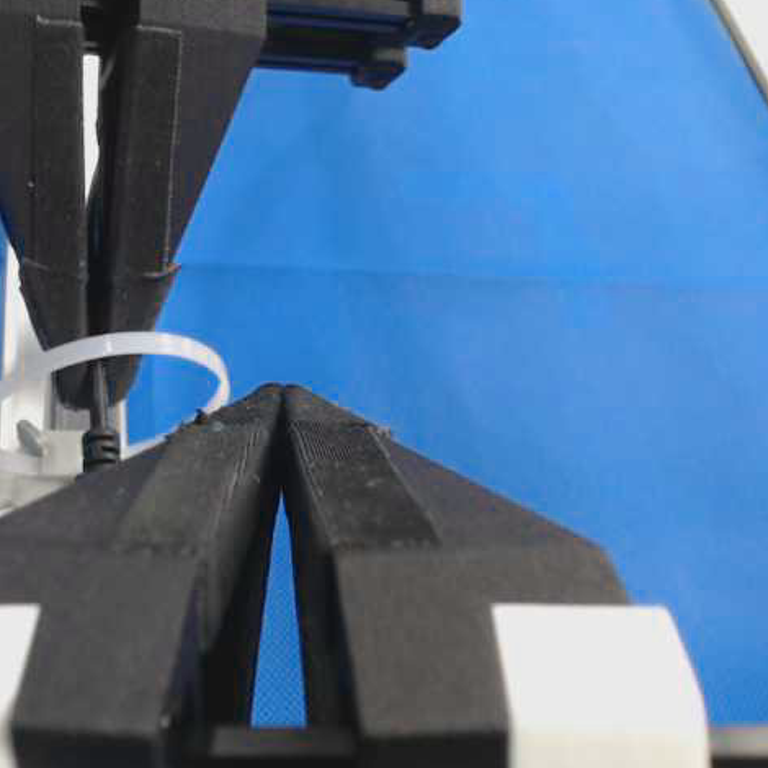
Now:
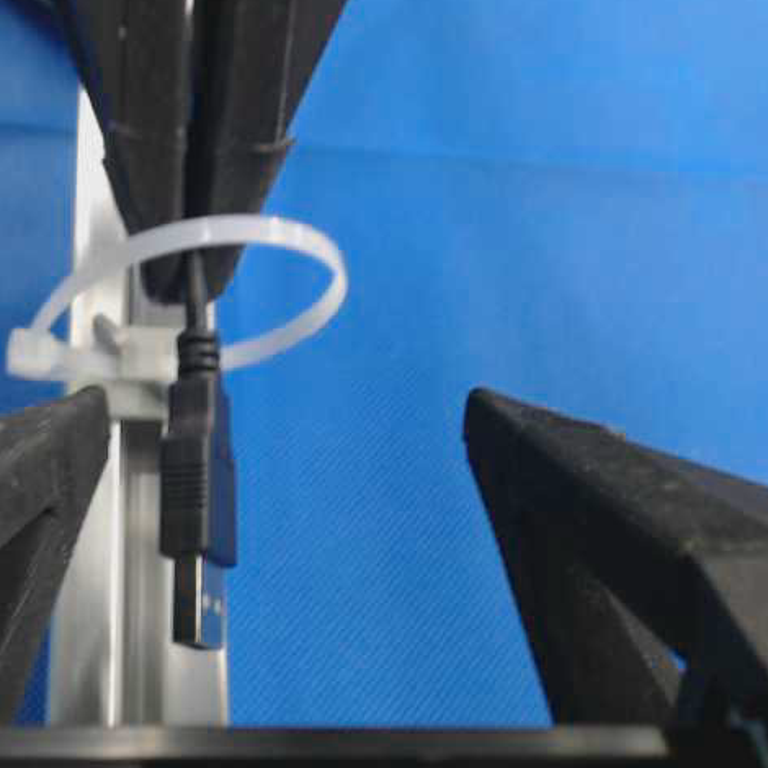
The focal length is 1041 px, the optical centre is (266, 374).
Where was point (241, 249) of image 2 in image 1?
[138, 359]
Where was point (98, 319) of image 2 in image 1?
[22, 424]
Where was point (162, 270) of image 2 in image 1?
[70, 379]
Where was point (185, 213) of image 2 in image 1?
[89, 330]
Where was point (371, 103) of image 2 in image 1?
[273, 224]
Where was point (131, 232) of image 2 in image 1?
[44, 348]
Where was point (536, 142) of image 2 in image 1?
[420, 253]
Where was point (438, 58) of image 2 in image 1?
[333, 181]
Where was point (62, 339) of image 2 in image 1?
out of view
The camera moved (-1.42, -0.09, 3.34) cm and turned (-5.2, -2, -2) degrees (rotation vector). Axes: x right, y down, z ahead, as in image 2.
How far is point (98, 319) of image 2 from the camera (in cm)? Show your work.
Match in image 1: (22, 424)
Lens distortion: small
Corrected for the turn = (22, 424) rotated by (5.2, 2, 2) degrees = (60, 322)
Disparity in x = 60 − 98 = -38 px
Pixels from centre = 60 − 266 = -206 px
Depth = (focal length × move right − pixels from centre × move ahead) / disparity = (1041 × (-1.42) − (-206) × 3.34) / (-38) = (-1478.22 − (-688.04)) / (-38) = -790.18 / (-38) = 20.8 cm
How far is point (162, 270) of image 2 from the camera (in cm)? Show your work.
Match in image 1: (70, 379)
Lens distortion: small
Corrected for the turn = (70, 379) rotated by (5.2, 2, 2) degrees = (108, 278)
Disparity in x = 108 − 162 = -54 px
Pixels from centre = 108 − 266 = -158 px
Depth = (focal length × move right − pixels from centre × move ahead) / disparity = (1041 × (-1.42) − (-158) × 3.34) / (-54) = (-1478.22 − (-527.72)) / (-54) = -950.5 / (-54) = 17.6 cm
